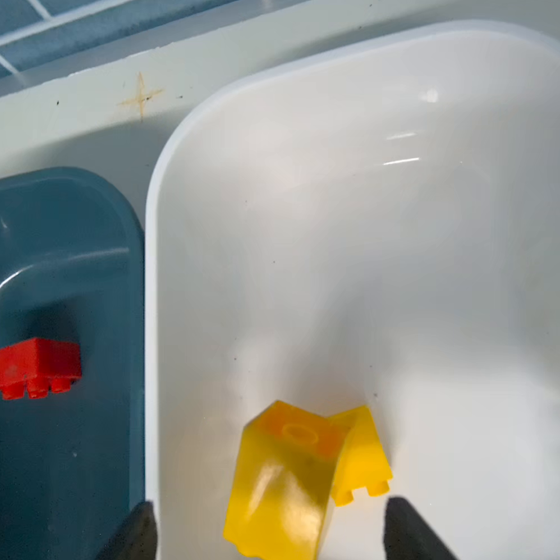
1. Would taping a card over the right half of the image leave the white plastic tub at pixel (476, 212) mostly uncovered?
no
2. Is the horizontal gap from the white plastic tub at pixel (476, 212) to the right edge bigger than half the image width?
no
